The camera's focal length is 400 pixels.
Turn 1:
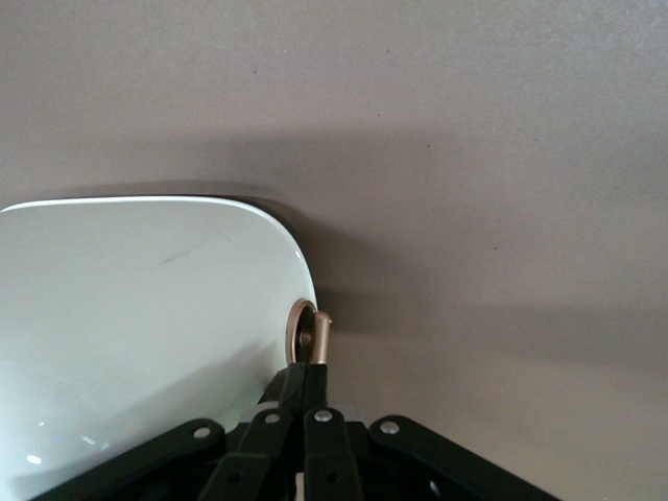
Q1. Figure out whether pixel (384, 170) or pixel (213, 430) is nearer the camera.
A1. pixel (213, 430)

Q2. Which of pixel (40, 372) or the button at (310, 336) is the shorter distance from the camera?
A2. pixel (40, 372)

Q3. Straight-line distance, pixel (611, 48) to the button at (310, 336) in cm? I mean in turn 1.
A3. 18.6

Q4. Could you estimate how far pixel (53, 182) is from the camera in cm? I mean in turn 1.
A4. 25.9

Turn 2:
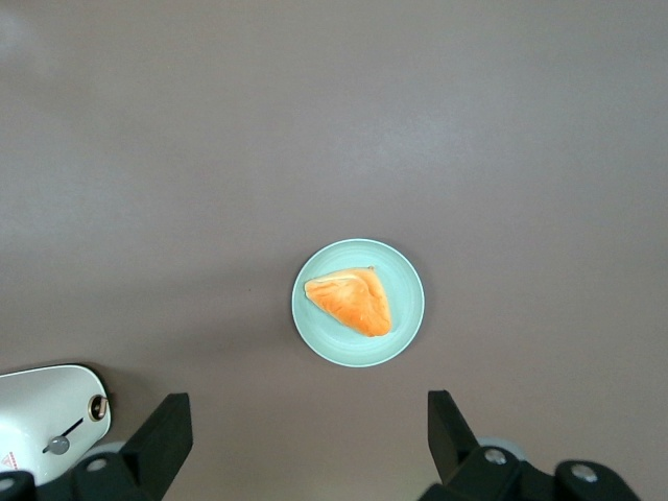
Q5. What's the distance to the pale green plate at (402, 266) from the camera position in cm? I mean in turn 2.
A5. 61.6

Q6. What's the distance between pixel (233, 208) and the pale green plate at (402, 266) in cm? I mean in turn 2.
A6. 27.4

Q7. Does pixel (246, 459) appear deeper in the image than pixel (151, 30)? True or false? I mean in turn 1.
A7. False

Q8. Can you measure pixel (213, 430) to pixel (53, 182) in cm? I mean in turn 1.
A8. 23.5

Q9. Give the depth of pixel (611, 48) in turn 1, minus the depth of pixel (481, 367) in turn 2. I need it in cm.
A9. -47.7

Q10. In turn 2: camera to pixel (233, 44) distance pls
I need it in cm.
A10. 59.0

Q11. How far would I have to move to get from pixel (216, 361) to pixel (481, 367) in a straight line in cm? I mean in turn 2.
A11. 42.7

